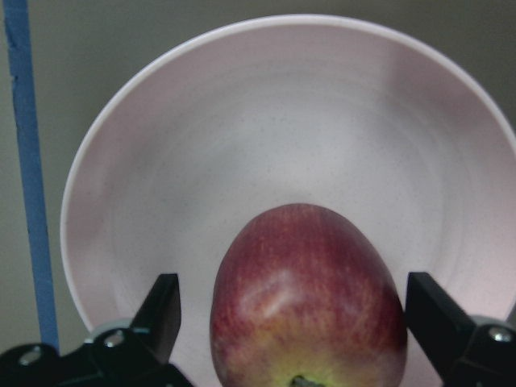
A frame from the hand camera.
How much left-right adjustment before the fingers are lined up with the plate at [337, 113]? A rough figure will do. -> That's 0.02 metres right.
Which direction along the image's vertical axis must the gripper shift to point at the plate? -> In the picture, up.
